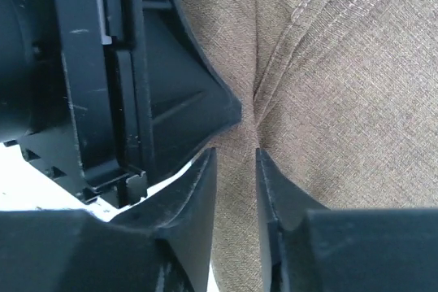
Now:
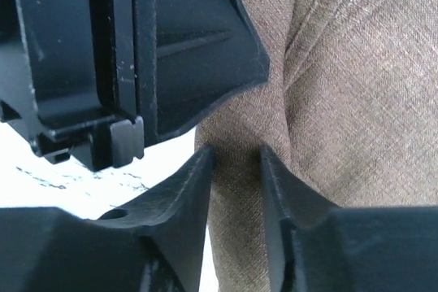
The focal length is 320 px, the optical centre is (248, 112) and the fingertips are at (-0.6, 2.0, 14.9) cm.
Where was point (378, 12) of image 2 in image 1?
[324, 59]
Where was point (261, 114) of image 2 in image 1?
[243, 144]
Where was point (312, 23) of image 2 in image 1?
[271, 73]
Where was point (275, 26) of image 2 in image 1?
[243, 78]
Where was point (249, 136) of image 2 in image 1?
[237, 163]
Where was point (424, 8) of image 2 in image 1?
[361, 52]
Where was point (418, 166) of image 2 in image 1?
[373, 178]
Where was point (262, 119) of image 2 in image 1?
[245, 147]
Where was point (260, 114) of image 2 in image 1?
[242, 143]
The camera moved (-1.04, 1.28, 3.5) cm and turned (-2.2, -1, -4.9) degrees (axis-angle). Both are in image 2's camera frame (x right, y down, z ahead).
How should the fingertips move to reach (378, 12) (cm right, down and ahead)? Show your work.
In image 1: (324, 59)
Lens distortion: small
Without the rotation = (324, 59) rotated by (2.2, 1, 4.9) degrees = (335, 53)
Shift in x = 335 − 378 = -43 px
Pixels from centre = 335 − 248 = 87 px
Depth = (focal length × move right − pixels from centre × move ahead) ÷ shift = (320 × (-1.04) − 87 × 3.5) ÷ (-43) = (-332.8 − 304.5) ÷ (-43) = -637.3 ÷ (-43) = 14.8 cm
Right of the camera = (x − centre x) × depth ÷ focal length = (378 − 248) × 14.8 ÷ 320 = 6.0 cm
Down from the camera = (y − centre y) × depth ÷ focal length = (12 − 112) × 14.8 ÷ 320 = -4.6 cm
Offset = (right, down, depth) − fingertips = (6.0, -4.6, 14.8) − (-0.6, 2.0, 14.9) = (6.6, -6.6, -0.1) cm
Would closing now pinch that exact spot? no
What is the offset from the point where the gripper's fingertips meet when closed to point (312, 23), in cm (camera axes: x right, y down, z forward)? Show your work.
In image 1: (271, 73)
Lens distortion: small
Without the rotation = (271, 73) rotated by (2.2, 1, 4.9) degrees = (281, 63)
Shift in y = 63 − 23 = 40 px
Pixels from centre = 63 − 112 = -49 px
Depth = (focal length × move down − pixels from centre × move ahead) ÷ shift = (320 × 1.28 − (-49) × 3.5) ÷ 40 = (409.6 − (-171.5)) ÷ 40 = 581.1 ÷ 40 = 14.5 cm
Right of the camera = (x − centre x) × depth ÷ focal length = (312 − 248) × 14.5 ÷ 320 = 2.9 cm
Down from the camera = (y − centre y) × depth ÷ focal length = (23 − 112) × 14.5 ÷ 320 = -4.0 cm
Offset = (right, down, depth) − fingertips = (2.9, -4.0, 14.5) − (-0.6, 2.0, 14.9) = (3.5, -6.0, -0.4) cm
Would closing now pinch that exact spot? no
